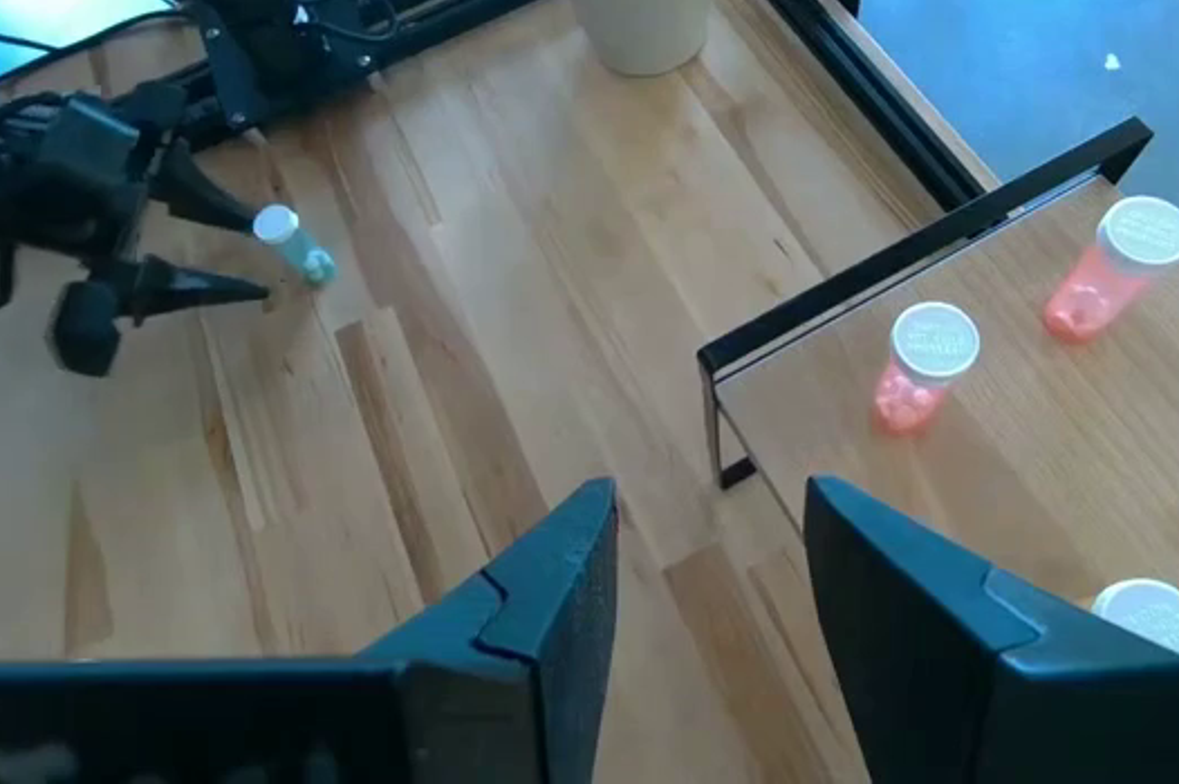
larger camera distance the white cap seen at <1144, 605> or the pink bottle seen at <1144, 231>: pink bottle
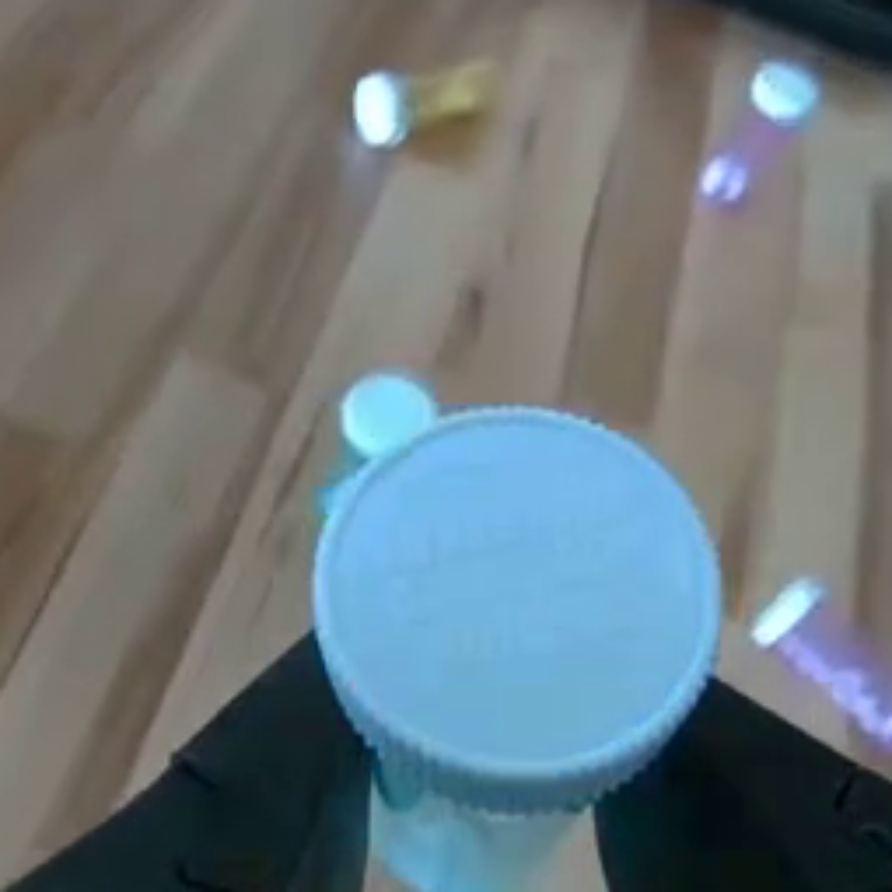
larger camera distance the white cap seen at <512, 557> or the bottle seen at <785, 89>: bottle
